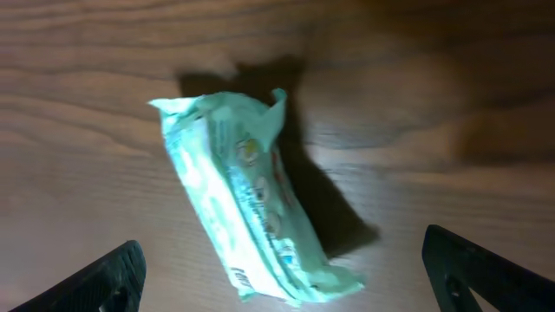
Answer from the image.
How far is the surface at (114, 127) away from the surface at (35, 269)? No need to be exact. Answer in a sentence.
Going straight from the surface at (114, 127) to the surface at (35, 269) covers 21cm.

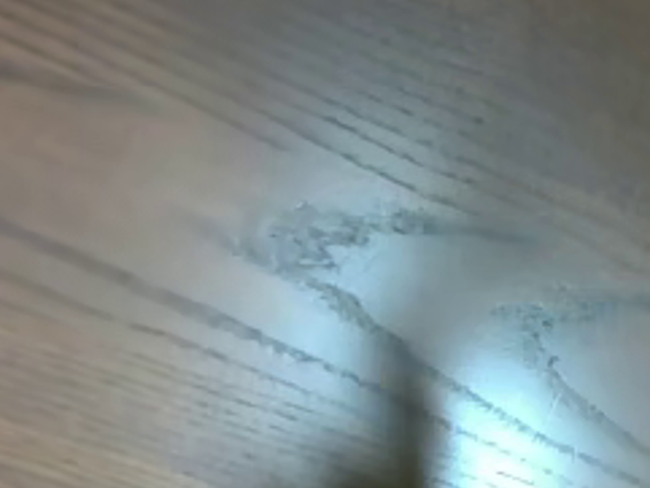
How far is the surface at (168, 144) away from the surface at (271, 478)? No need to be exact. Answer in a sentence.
Going straight from the surface at (168, 144) to the surface at (271, 478) covers 14cm.

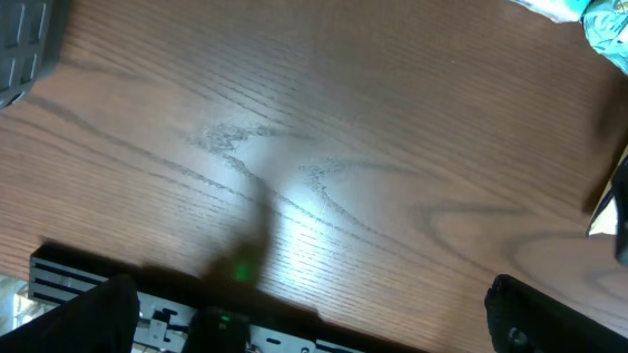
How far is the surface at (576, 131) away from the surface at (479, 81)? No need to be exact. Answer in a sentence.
Going straight from the surface at (576, 131) to the surface at (479, 81) covers 10cm.

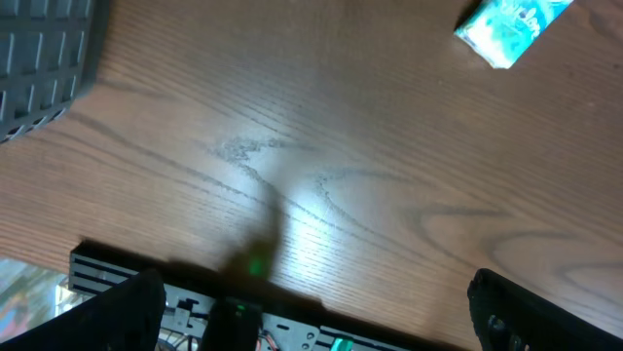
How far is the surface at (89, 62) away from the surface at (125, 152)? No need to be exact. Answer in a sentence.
Going straight from the surface at (89, 62) to the surface at (125, 152) covers 9cm.

